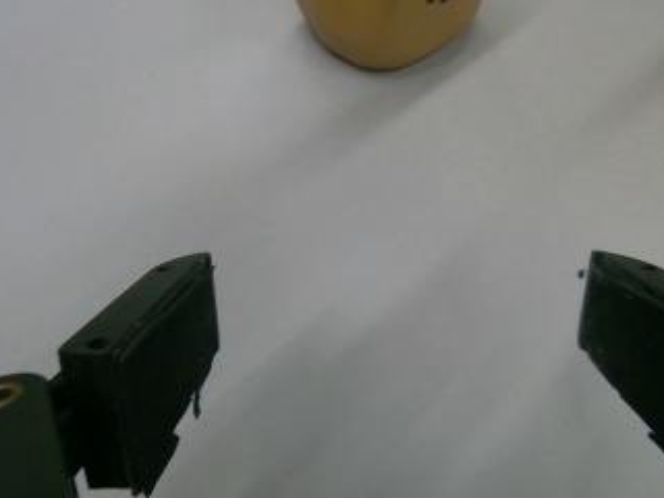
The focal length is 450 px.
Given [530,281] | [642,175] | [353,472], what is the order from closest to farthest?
[353,472], [530,281], [642,175]

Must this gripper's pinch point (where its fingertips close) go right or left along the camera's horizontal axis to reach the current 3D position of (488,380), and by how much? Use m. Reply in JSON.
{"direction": "right", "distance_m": 0.031}

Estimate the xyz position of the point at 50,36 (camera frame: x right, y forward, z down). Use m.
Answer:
(-0.131, 0.215, -0.100)

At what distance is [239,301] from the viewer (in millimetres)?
144

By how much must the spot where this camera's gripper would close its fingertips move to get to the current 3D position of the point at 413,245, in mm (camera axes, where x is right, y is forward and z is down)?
(13, 39, -9)

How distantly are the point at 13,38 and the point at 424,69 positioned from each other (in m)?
0.190

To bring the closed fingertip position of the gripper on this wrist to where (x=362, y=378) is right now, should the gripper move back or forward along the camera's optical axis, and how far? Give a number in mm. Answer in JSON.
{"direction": "forward", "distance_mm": 18}

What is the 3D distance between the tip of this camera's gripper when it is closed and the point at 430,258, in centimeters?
4.1

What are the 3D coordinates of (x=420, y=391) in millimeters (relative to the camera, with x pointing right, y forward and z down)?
(25, 128, 41)

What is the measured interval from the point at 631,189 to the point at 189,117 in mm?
174

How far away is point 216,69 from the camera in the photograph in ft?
0.657

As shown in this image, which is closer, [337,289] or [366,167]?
[337,289]

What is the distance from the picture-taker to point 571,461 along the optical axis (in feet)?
0.384

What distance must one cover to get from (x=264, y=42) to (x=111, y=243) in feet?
0.380

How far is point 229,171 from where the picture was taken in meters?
0.171

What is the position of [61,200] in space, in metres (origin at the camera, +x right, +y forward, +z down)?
(-0.098, 0.167, -0.018)

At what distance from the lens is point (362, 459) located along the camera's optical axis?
4.73 inches

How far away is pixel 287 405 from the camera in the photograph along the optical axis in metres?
0.128

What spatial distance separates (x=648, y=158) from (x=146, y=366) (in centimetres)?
18.8

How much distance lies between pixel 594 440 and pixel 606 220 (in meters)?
0.076

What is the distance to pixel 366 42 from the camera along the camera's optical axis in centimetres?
17.9

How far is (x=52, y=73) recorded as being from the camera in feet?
0.662

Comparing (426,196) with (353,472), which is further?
(426,196)

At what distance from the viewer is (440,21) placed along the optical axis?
0.179 metres

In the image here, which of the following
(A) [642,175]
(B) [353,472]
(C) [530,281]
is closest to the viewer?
(B) [353,472]

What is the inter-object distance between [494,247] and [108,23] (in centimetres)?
20.6

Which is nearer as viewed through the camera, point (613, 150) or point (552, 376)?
point (552, 376)
